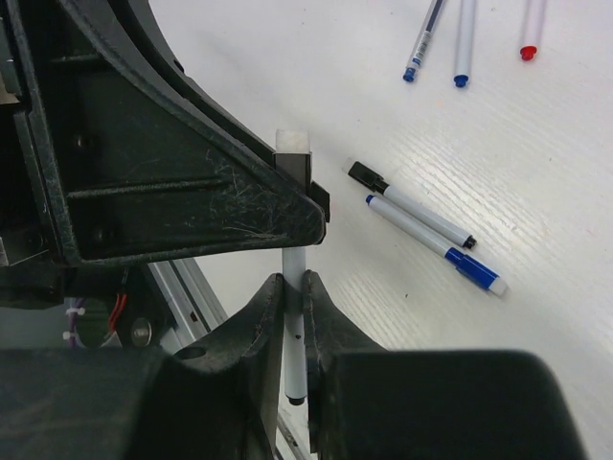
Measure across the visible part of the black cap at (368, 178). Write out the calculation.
Physical span ≈ 3.1 cm
Edges: (351, 166), (385, 189)
Span in the image = √((385 − 351)² + (189 − 166)²) = 41 px
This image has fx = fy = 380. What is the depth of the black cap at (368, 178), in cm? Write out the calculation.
Distance = focal length × physical span ÷ span in the image = 380 × 3.1 ÷ 41 = 28.7 cm
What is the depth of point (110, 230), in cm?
12.9
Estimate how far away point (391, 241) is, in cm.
27.3
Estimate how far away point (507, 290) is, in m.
0.230
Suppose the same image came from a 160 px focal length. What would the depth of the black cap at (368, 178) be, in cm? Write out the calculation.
Distance = focal length × physical span ÷ span in the image = 160 × 3.1 ÷ 41 = 12.1 cm
